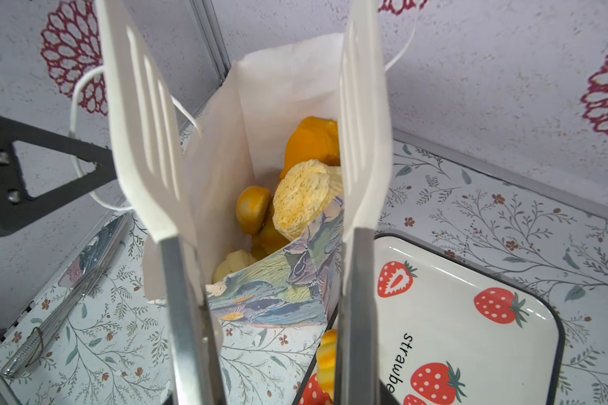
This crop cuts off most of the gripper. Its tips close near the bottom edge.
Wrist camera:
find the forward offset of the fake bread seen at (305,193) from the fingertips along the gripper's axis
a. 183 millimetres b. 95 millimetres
a.
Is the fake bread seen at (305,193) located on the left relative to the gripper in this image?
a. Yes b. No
b.
